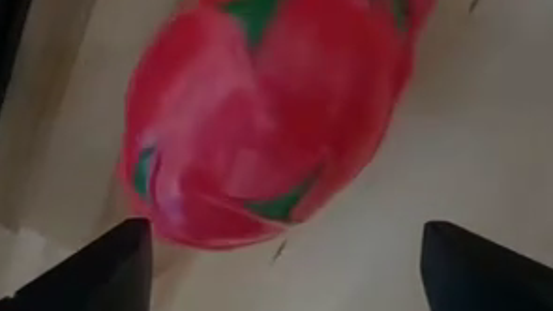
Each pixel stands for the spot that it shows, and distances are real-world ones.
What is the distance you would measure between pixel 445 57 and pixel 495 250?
0.054m

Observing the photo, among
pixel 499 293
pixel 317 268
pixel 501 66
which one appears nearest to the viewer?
pixel 499 293

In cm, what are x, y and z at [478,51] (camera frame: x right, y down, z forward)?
(4.3, -2.2, 13.3)

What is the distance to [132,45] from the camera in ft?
0.480

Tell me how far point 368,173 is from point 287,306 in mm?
47

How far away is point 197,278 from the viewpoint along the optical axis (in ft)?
0.564

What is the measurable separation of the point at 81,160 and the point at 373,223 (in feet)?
0.261

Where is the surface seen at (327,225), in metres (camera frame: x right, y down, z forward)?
(0.013, 0.018, 0.157)

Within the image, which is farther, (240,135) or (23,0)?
(23,0)

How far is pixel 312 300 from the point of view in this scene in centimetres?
16.7

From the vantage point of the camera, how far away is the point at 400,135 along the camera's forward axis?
144mm

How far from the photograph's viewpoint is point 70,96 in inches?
6.12

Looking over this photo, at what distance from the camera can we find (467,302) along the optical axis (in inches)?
3.61

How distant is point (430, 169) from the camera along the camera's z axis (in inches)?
5.74

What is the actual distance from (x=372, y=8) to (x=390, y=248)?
0.073 meters

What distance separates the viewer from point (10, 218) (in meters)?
0.176

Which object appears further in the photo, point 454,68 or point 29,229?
point 29,229

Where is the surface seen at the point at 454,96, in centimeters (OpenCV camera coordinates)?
(3.9, -1.3, 13.8)

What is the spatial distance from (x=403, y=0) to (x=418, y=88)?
32mm

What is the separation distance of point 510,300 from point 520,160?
0.223 feet

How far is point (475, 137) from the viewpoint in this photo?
0.462 ft

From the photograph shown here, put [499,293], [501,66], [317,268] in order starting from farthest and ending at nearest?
[317,268] → [501,66] → [499,293]
